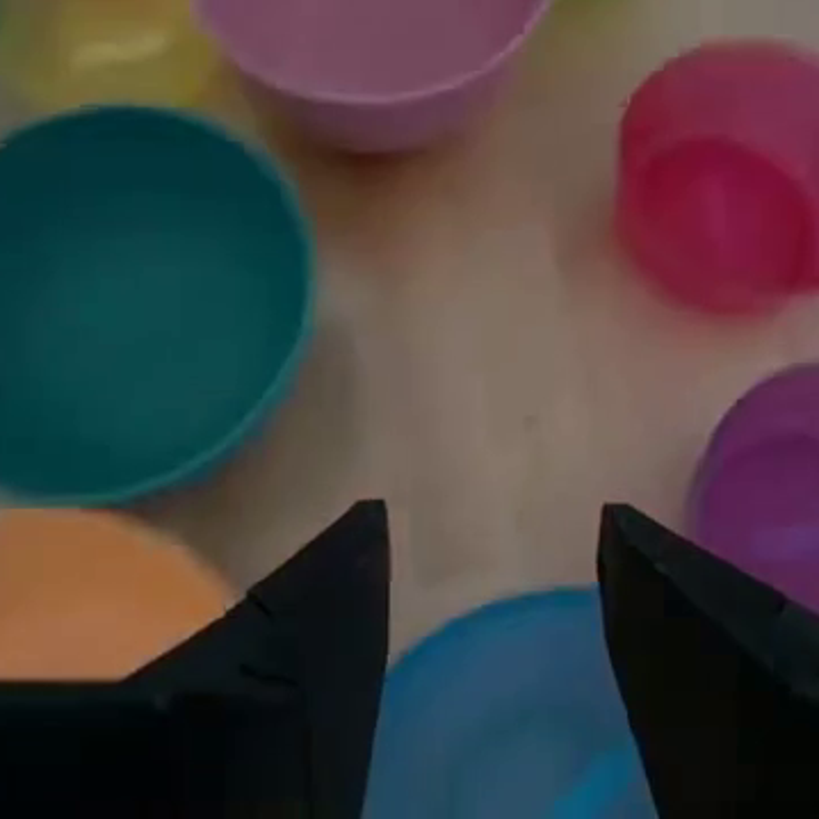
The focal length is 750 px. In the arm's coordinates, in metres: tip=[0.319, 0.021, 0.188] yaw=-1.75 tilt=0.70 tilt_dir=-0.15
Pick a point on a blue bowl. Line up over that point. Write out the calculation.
Blue bowl: pixel (475, 706)
Spot straight below the gripper: (452, 618)
Error right in the image: about 0.007 m
Error up in the image: about -0.030 m
Image right, in the arm's axes = (cos(yaw), sin(yaw)) = (cos(-1.75), sin(-1.75)) = (-0.178, -0.984)
Image up, in the arm's axes = (-sin(yaw), cos(yaw)) = (0.984, -0.178)
Move = error right * image right + error up * image up = 0.007 * (-0.178, -0.984) + (-0.030) * (0.984, -0.178) = (-0.031, -0.002) m
New position = tip + move = (0.319, 0.021) + (-0.031, -0.002) = (0.288, 0.019) m
Distance to move = sqrt((-0.031)^2 + (-0.002)^2) = 0.031 m
Lined up before the move (within 0.02 m)? 0.031 >= 0.02, so no
